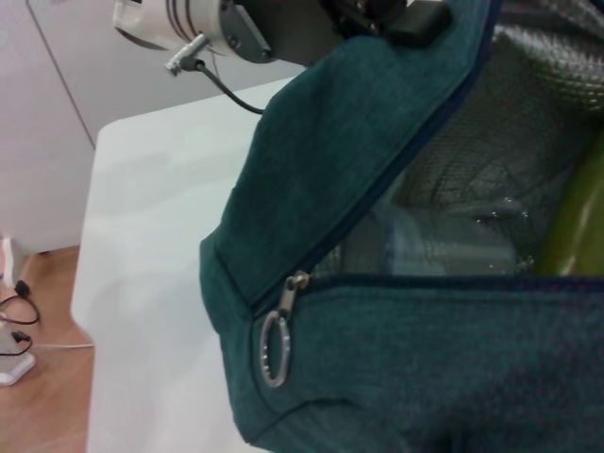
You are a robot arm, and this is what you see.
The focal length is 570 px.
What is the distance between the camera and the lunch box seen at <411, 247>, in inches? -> 8.8 in
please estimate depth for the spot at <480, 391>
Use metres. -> 0.175 m
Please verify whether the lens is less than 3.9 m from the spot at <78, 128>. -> yes
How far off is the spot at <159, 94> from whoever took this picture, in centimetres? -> 157.7 cm
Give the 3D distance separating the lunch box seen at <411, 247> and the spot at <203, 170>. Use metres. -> 0.438 m
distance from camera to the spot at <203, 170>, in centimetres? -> 62.7 cm
